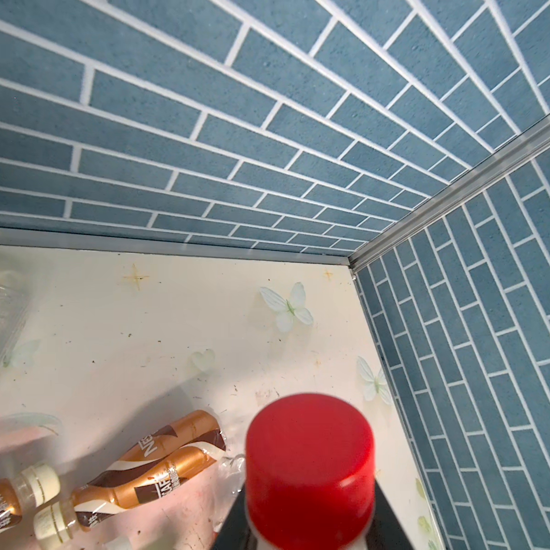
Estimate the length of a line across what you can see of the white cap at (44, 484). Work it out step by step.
Actual size ≈ 3.2 cm
Edge pixels: (34, 464), (51, 499)
Apparent size = √((51 - 34)² + (499 - 464)²) = 39 px
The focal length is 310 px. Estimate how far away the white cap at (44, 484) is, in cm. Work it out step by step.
Depth = focal length × actual size / apparent size = 310 × 3.2 / 39 = 25.4 cm
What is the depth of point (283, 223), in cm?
53.8
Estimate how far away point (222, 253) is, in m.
0.526
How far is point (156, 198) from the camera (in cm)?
38.9
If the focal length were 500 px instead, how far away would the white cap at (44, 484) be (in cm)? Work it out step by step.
Depth = focal length × actual size / apparent size = 500 × 3.2 / 39 = 41.0 cm
